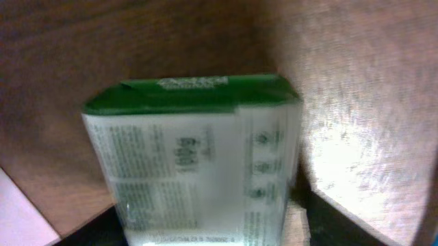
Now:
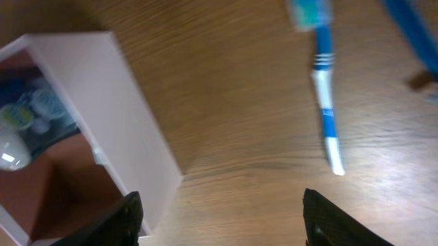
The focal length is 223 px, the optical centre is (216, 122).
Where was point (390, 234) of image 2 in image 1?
out of view
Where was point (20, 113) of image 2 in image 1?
out of view
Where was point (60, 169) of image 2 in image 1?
out of view
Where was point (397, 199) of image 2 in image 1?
out of view
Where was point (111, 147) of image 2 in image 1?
out of view
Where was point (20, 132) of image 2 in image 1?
out of view
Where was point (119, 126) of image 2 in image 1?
out of view
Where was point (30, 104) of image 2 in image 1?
out of view
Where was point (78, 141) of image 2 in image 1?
out of view
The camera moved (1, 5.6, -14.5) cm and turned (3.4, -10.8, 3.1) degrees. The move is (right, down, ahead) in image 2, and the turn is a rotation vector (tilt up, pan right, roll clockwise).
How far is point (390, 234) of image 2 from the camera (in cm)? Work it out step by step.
In image 1: out of view, so can't triangulate
Estimated depth ≈ 26.4 cm
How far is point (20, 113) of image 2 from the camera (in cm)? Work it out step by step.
In image 1: out of view, so can't triangulate
Estimated depth ≈ 19.7 cm
